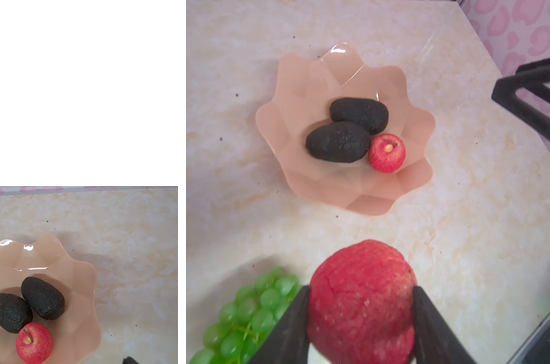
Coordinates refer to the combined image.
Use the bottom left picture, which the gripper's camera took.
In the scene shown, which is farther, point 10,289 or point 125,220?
point 125,220

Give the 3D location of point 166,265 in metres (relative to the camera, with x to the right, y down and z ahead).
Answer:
(0.131, -0.016, 0.343)

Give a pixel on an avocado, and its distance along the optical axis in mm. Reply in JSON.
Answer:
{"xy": [9, 313], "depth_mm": 234}

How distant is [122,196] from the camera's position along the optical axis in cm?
42.3

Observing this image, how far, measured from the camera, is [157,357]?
279mm

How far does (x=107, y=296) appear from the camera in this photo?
0.316 meters

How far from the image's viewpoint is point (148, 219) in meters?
0.390

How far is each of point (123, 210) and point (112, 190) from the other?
0.066m

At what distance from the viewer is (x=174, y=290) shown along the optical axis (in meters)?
0.324

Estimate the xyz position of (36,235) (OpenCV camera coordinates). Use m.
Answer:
(-0.126, -0.090, 0.376)

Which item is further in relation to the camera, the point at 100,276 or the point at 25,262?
the point at 100,276

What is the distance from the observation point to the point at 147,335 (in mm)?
291

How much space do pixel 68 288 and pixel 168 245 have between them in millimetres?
208

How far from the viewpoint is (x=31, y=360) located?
21.3 centimetres

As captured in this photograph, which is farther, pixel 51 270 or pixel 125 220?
pixel 125 220

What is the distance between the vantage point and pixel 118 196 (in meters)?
0.422

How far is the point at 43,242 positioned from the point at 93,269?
104mm

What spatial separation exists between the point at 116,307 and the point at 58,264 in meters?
0.123
